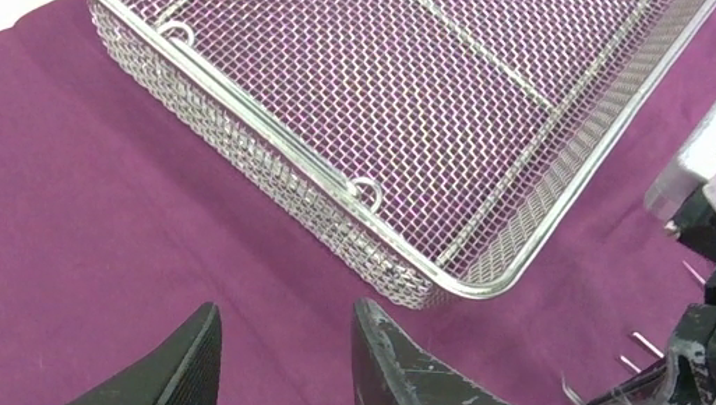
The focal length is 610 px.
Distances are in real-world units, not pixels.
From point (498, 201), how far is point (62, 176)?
9.38 inches

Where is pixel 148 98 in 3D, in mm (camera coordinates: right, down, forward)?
(-114, -57, 320)

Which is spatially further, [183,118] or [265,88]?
[265,88]

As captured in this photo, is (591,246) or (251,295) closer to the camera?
(251,295)

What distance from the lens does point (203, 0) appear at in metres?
0.352

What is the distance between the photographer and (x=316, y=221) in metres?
0.294

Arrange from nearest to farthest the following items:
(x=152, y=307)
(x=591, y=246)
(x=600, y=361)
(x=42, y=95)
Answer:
(x=152, y=307) < (x=42, y=95) < (x=600, y=361) < (x=591, y=246)

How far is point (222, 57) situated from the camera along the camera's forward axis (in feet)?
1.113

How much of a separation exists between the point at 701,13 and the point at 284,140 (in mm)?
253

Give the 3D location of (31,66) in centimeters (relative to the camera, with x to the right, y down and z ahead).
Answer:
(-17.6, -7.4, 30.9)

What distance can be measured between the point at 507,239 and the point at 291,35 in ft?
0.563

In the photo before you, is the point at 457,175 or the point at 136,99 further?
the point at 457,175

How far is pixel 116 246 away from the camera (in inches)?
11.27

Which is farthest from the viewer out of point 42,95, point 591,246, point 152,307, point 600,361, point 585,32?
point 585,32

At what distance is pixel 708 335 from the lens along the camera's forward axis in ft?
0.668

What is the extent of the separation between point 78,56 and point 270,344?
187 mm

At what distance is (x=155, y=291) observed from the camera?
284 millimetres

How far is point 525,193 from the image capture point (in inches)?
14.14

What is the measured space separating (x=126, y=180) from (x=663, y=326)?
30.6 cm

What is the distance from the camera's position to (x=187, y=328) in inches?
4.56

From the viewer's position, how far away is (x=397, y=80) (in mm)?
367

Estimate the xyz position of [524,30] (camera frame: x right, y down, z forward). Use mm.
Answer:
(105, -111, 410)

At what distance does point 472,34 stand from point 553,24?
61 millimetres
